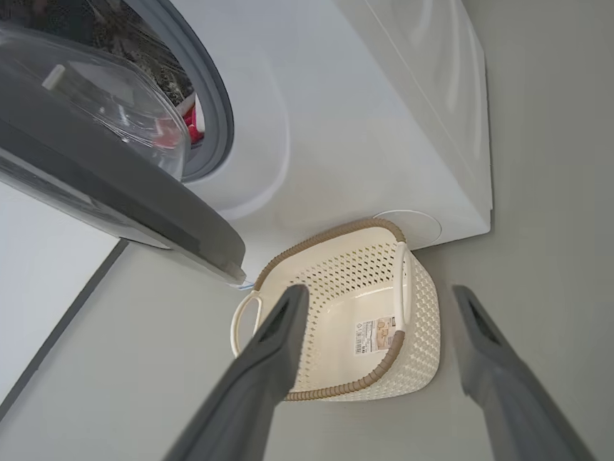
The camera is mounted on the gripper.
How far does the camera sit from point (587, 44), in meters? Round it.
0.51 m.
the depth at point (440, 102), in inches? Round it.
16 in.
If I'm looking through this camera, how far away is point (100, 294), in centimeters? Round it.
170 cm.
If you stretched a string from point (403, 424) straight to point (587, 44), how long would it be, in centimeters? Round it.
67 cm.
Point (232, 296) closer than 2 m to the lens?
Yes.
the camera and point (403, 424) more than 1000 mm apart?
No.
